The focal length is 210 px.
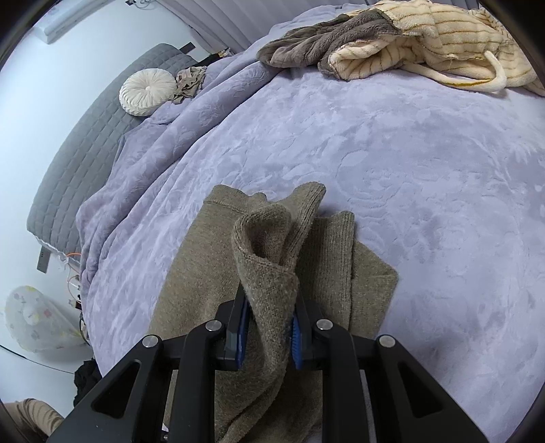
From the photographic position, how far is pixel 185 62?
1089 mm

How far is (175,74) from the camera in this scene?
1025 millimetres

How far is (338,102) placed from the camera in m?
0.235

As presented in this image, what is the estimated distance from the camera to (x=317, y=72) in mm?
312

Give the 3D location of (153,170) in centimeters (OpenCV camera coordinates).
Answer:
(-29.6, -16.4, 47.5)

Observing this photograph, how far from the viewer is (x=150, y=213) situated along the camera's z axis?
0.444m

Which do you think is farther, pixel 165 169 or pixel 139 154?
pixel 139 154

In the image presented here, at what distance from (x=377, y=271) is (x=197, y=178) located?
13.08 inches

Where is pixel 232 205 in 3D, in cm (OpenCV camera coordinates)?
(-3.6, -2.9, 22.1)

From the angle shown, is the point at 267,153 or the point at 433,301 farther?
the point at 267,153

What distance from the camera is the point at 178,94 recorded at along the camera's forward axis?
830mm

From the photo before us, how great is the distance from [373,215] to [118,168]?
1.176 meters

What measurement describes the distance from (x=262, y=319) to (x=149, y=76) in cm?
145.3

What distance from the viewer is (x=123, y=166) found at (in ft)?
2.695

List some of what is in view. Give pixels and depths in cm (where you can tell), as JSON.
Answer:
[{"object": "garment", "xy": [266, 273], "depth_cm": 9.5}, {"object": "grey quilted mattress", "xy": [95, 130]}, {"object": "round white cushion", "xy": [148, 89], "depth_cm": 88.2}, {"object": "blanket", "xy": [409, 153], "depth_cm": 14.9}, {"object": "beige cloth", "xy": [190, 80], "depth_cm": 86.6}]

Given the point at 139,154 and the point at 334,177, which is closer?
the point at 334,177

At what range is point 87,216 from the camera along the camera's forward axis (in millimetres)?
651

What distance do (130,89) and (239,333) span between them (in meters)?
1.406
